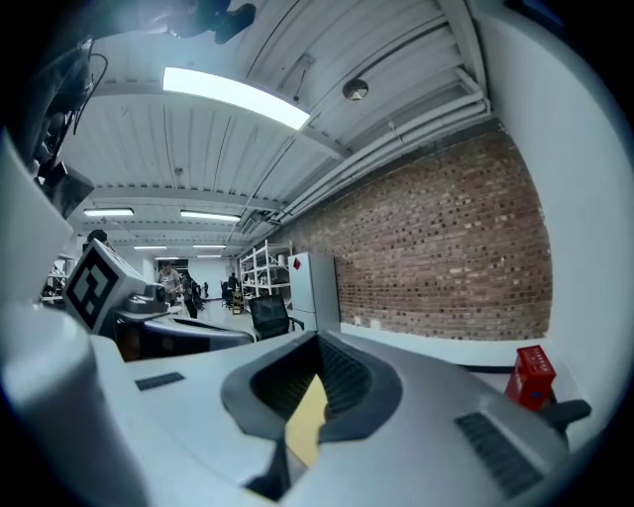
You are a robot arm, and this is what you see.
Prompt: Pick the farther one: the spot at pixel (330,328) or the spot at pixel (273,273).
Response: the spot at pixel (273,273)

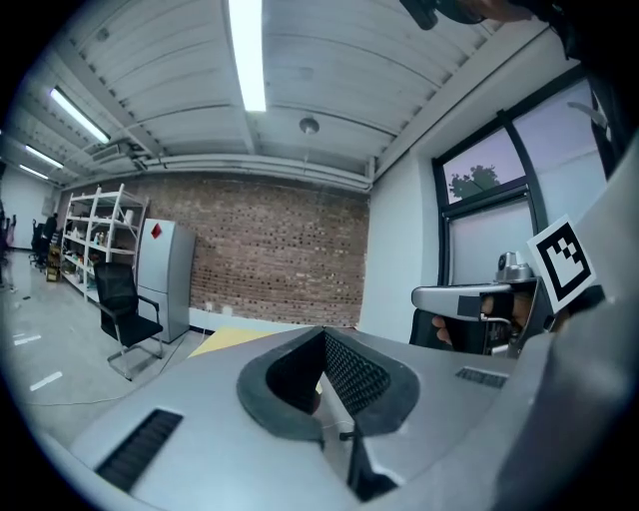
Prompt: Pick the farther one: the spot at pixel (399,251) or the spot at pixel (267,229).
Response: the spot at pixel (267,229)

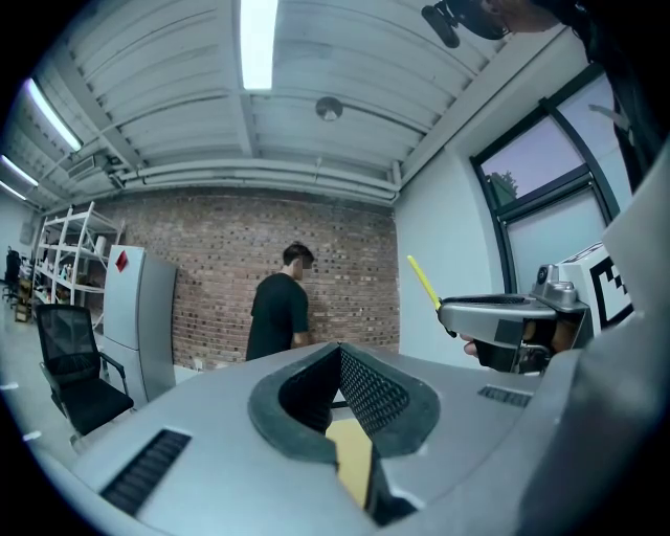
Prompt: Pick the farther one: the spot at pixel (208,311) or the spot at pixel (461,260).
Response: the spot at pixel (208,311)

